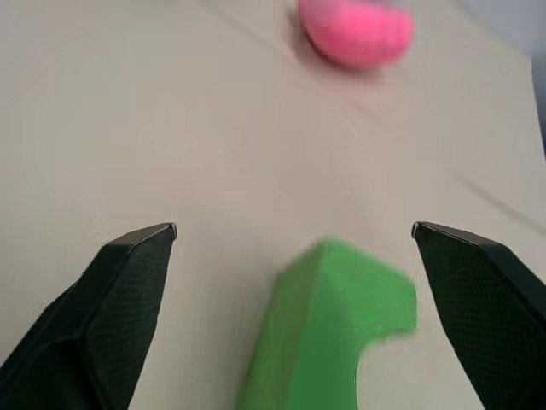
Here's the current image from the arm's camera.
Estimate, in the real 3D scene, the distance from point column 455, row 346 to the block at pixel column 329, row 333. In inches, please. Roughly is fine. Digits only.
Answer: 2
